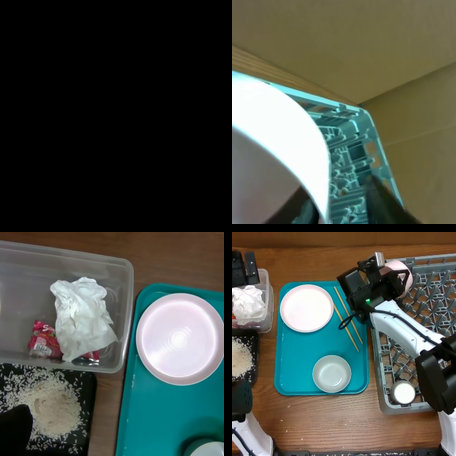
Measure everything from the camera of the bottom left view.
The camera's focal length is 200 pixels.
> Check whether the width of the white tissue at (x=82, y=313) is under 7 cm. (Y/N)
N
> How much length does the white tissue at (x=82, y=313) have?
about 13.8 cm
> How far away does the white tissue at (x=82, y=313) sit from the point where this was shot?
about 37.4 cm
